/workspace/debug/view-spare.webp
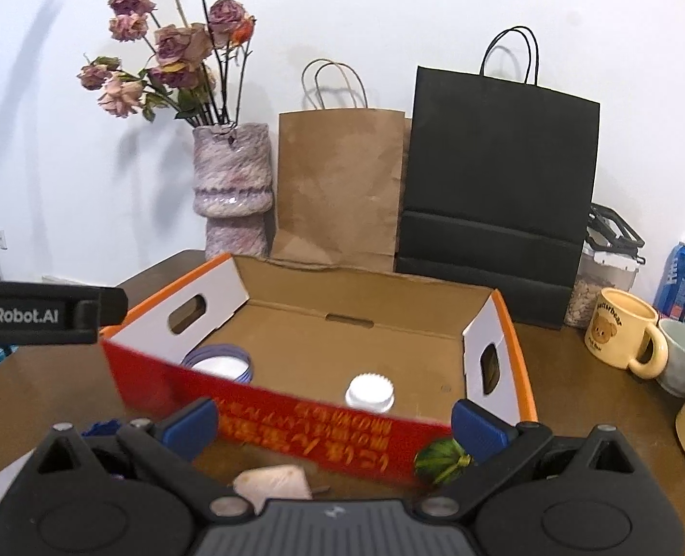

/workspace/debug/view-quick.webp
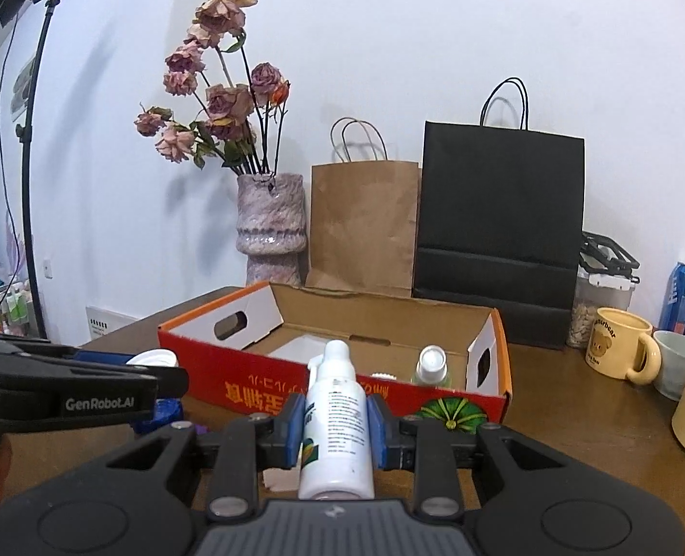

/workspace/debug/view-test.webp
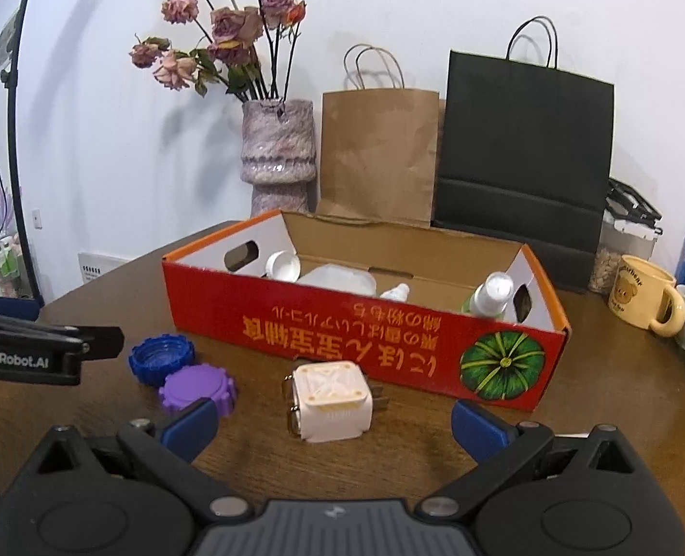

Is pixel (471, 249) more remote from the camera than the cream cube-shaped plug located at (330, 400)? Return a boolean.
true
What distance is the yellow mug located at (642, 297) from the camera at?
14.0 in
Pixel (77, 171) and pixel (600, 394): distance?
55.3 in
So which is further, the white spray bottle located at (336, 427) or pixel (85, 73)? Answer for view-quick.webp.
pixel (85, 73)
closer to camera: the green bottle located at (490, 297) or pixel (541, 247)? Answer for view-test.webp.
the green bottle located at (490, 297)
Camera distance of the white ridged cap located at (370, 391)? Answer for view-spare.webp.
11.5 in
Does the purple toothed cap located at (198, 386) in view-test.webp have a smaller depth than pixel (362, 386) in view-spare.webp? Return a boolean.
true
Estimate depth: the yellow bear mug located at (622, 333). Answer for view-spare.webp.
13.7 in
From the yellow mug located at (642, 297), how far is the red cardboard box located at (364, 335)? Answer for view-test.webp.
15.8 in
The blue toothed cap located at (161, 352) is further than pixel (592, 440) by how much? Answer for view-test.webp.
7.5 in
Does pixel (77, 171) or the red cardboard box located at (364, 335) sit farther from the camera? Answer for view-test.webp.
pixel (77, 171)
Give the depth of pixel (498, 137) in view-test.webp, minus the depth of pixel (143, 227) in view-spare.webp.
-12.0 in
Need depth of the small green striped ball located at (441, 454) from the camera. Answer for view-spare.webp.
7.7 in
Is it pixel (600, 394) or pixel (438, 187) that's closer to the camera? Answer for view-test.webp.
pixel (600, 394)
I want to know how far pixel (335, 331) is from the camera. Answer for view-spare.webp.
16.4 in
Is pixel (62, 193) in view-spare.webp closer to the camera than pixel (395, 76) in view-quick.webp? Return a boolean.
false
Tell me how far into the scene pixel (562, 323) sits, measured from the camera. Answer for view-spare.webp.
17.6 in
